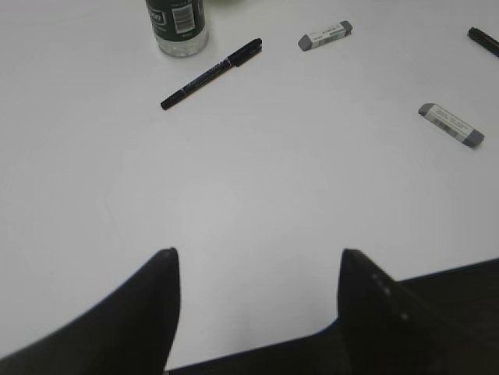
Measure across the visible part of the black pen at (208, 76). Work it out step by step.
Actual span ~ 13.8 cm
Opposite edges: (161, 107), (261, 43)
Span in pixels = sqrt((261 - 161)**2 + (107 - 43)**2) = 119 px
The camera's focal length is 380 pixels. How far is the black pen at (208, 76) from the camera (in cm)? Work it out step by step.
Depth = focal length * actual span / span in pixels = 380 * 13.8 / 119 = 44.1 cm
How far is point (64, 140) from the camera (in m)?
0.394
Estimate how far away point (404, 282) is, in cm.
32.8
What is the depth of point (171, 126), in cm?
40.2
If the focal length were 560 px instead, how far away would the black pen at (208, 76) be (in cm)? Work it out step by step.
Depth = focal length * actual span / span in pixels = 560 * 13.8 / 119 = 64.9 cm
